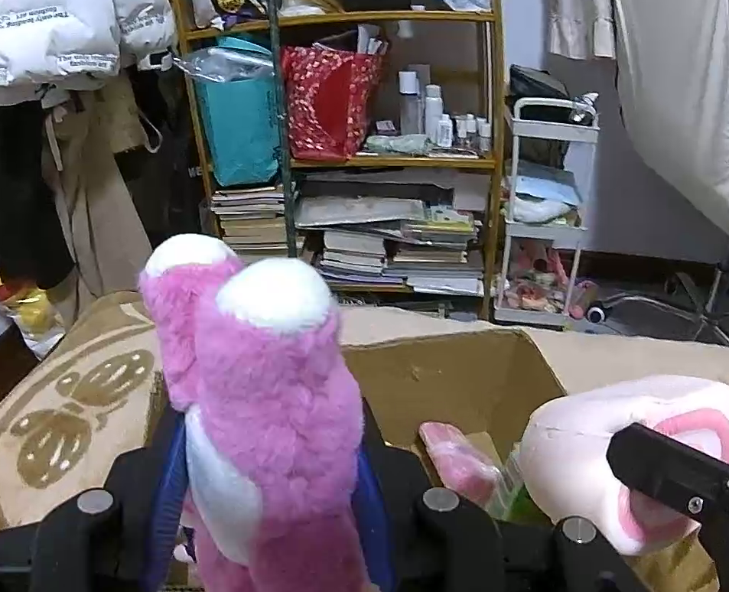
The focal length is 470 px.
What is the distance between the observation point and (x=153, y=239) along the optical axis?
108.3 cm

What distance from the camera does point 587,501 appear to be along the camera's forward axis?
0.134m

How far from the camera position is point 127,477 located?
0.076 m

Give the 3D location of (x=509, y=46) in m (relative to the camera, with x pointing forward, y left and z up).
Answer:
(1.086, -0.412, 0.644)

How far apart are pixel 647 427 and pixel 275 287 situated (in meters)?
0.123

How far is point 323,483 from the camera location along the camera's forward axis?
3.30 inches

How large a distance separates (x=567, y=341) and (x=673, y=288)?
1.117 metres

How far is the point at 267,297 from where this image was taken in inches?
3.06

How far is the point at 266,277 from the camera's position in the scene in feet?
0.264

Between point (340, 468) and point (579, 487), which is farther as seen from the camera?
point (579, 487)

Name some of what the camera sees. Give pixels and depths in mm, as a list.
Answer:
- pink bear (274, 442): 79 mm

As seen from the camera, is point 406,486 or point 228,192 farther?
point 228,192

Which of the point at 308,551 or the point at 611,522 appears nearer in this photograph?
the point at 308,551

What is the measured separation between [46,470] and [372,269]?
0.913 m

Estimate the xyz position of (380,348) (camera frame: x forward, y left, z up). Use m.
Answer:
(0.298, -0.011, -0.033)

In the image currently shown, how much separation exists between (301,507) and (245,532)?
0.043 ft

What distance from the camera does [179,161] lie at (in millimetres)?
1096

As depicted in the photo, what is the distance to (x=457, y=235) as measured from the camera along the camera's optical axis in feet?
3.657
